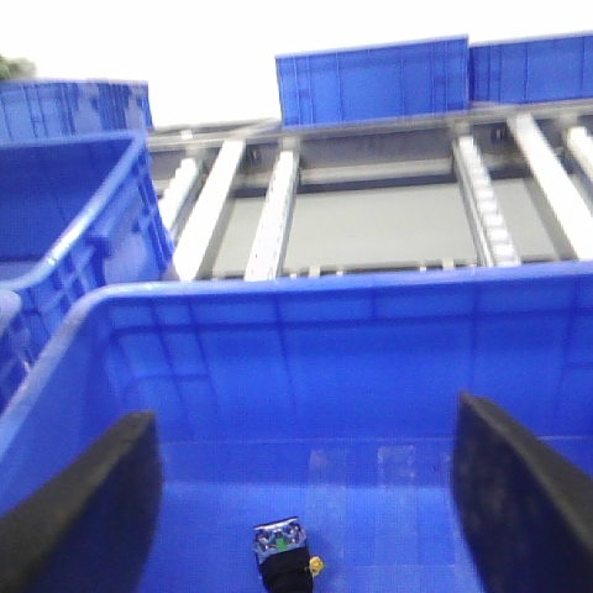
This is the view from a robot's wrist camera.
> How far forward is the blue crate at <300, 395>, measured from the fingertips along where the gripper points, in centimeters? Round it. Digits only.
33
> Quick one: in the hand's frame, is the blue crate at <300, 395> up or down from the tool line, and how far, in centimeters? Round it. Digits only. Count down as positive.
18
